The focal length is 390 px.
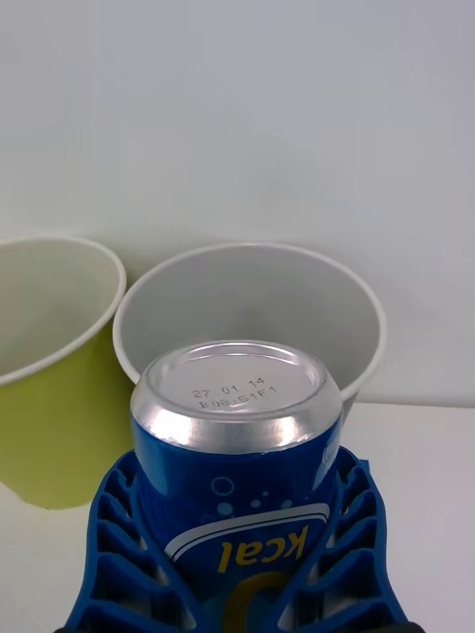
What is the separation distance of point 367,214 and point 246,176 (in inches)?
4.45

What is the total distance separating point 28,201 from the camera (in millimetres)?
370

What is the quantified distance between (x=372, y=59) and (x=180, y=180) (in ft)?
0.566

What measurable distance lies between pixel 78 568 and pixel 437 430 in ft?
1.382

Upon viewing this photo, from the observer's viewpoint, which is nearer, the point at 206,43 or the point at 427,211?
the point at 206,43

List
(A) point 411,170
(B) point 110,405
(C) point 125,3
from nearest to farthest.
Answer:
(C) point 125,3, (A) point 411,170, (B) point 110,405

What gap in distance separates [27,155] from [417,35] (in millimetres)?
319

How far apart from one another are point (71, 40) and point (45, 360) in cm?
23.1

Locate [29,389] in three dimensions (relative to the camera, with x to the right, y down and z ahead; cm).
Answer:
(-13.9, 4.7, 26.2)

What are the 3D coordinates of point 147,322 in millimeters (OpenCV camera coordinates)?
(-72, 3, 331)

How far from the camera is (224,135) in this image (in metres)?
0.313

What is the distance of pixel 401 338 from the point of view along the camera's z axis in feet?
1.452

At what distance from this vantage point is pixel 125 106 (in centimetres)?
30.5

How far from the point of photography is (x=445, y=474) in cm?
42.9

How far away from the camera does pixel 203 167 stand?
1.095 ft

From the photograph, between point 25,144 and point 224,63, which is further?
point 25,144

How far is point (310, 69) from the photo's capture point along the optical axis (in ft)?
0.909

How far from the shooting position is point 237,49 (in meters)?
0.273

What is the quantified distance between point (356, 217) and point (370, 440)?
26.7cm

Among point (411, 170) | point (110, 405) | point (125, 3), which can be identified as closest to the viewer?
point (125, 3)

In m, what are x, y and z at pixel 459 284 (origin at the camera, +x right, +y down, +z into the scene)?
(0.227, -0.035, 0.387)

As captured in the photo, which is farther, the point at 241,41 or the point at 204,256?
the point at 204,256

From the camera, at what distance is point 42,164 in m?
0.344
